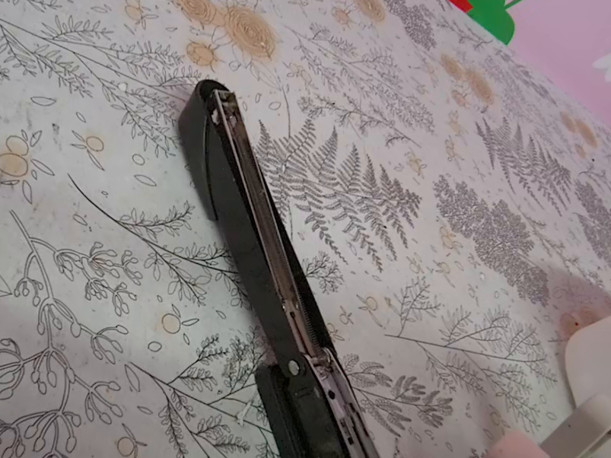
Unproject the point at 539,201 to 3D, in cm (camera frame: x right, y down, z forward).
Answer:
(20.8, -1.9, 53.0)

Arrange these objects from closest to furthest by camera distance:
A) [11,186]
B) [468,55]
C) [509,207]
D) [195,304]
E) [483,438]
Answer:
[11,186], [195,304], [483,438], [509,207], [468,55]

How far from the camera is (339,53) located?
42.2cm

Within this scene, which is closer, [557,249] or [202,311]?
[202,311]

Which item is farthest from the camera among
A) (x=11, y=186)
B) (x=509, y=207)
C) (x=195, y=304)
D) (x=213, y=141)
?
(x=509, y=207)

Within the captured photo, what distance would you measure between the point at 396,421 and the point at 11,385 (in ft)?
0.65

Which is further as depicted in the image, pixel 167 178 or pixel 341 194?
pixel 341 194

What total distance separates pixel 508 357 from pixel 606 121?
1.866ft

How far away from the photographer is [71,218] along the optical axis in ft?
0.69

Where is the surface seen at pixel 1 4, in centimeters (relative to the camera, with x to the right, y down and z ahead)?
(-15.0, -10.3, 23.8)

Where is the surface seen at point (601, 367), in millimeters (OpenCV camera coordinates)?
(196, 91, 389)

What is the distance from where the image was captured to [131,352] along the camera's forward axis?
20.0 cm

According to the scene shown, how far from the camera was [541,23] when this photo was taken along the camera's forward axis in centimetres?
70.0

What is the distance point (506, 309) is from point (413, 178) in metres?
0.11

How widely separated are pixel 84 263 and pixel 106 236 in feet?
0.06

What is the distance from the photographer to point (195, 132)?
26.3 cm

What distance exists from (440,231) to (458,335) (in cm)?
7.7

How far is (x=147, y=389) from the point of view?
0.20m

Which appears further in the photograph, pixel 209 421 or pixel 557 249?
pixel 557 249

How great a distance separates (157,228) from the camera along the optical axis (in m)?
0.24

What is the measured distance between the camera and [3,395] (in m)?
0.16

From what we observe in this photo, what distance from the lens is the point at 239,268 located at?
0.811ft

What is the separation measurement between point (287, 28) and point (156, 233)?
21.4 centimetres
